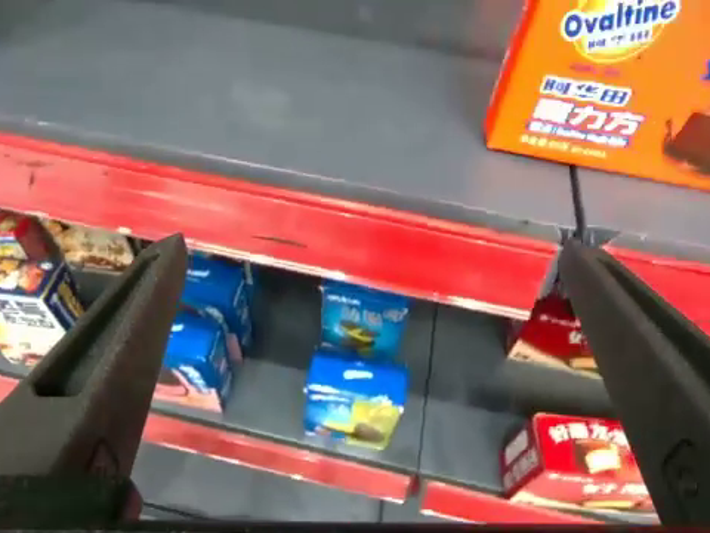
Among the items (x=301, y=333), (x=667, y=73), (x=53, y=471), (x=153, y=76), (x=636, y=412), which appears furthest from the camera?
(x=301, y=333)

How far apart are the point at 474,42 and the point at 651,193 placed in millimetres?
154

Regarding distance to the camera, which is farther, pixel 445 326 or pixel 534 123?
pixel 445 326

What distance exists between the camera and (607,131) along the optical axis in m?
0.227

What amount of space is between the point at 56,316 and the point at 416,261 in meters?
0.451

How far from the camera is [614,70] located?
20.6cm

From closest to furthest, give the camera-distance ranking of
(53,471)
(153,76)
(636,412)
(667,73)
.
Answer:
(53,471)
(636,412)
(667,73)
(153,76)

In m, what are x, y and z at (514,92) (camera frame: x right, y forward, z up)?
(0.072, 0.221, 0.079)

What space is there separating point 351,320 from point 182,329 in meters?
0.189

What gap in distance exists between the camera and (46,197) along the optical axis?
0.812ft

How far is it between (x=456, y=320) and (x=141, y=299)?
614 mm

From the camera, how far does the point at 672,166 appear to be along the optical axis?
0.764 ft

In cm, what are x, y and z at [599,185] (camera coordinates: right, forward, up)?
(11.8, 23.7, 3.9)

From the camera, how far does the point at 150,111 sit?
250 millimetres

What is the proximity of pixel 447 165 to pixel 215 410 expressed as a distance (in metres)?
0.447

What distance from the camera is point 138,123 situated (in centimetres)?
24.4

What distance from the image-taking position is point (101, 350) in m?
0.087

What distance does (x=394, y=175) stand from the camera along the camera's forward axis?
0.231 meters

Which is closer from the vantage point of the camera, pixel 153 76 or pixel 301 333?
pixel 153 76

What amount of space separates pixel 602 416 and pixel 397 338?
0.281 metres

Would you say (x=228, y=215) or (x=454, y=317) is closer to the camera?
(x=228, y=215)

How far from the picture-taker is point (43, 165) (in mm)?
237

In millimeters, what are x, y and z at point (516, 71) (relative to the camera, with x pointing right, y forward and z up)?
(71, 214, 86)
